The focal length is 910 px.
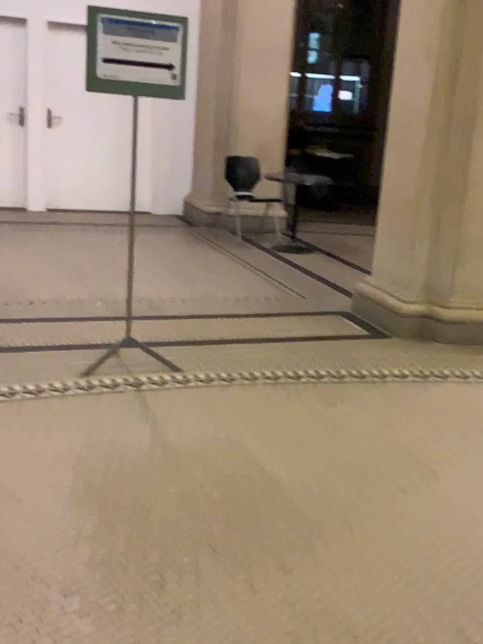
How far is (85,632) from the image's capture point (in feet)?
8.42

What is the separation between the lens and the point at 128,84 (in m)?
4.51

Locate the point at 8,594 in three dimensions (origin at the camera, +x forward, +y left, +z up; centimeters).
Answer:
(274, 69, -81)

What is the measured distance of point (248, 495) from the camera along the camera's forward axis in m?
3.45

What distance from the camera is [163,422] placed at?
4.17 m

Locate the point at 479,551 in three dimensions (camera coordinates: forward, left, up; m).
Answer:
(3.11, -0.83, -0.80)

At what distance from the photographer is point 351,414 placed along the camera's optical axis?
4419 mm

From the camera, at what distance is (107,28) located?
4.46 m

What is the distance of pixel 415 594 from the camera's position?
282cm

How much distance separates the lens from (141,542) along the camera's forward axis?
120 inches

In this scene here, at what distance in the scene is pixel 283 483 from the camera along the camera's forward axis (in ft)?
11.7
